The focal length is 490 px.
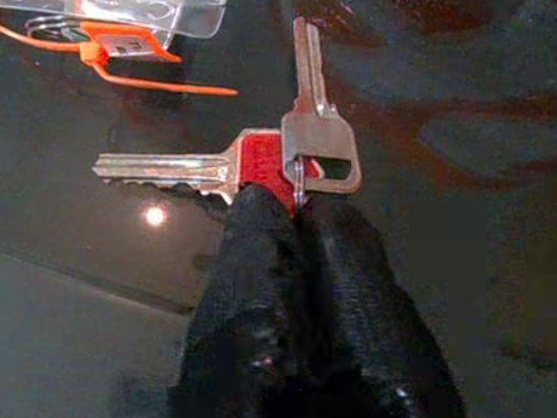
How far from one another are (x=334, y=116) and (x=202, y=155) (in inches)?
1.25

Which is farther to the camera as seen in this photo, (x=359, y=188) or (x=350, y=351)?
(x=359, y=188)

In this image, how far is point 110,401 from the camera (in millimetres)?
108

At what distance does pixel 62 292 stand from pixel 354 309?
0.08 meters

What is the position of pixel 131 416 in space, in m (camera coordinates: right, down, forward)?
(-0.032, 0.044, 0.107)

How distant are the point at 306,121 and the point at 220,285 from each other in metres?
0.05

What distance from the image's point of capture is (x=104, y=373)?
110mm

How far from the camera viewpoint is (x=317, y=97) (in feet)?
0.37

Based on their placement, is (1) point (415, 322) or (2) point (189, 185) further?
(2) point (189, 185)

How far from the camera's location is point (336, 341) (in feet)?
0.21

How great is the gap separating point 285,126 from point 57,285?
6.5cm

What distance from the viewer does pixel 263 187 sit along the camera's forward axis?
3.81 inches

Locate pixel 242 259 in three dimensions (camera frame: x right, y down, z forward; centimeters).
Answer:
(-0.5, 0.7, 7.0)

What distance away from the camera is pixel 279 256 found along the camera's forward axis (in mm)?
70

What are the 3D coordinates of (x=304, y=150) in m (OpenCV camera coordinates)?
(0.006, -0.013, 0.106)

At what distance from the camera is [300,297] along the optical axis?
0.07m

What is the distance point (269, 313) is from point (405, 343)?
1.7 cm

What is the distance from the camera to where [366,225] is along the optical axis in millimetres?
82

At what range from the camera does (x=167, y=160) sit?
0.11 metres
